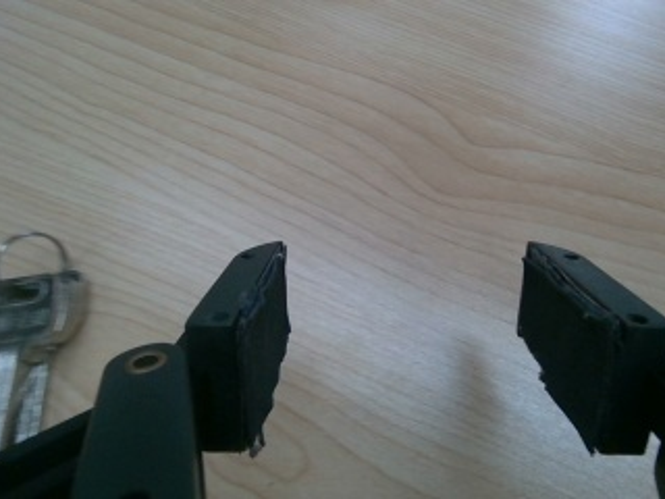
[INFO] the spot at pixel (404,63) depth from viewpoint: 18.0 centimeters
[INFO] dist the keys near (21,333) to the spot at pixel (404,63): 15.8 centimeters
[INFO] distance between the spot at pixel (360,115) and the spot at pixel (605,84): 9.7 centimeters
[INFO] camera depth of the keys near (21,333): 12.7 centimeters
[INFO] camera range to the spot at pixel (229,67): 18.5 centimeters
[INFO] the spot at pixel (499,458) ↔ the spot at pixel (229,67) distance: 16.9 centimeters
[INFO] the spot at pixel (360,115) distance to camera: 16.9 centimeters
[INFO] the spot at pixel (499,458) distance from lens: 11.4 centimeters
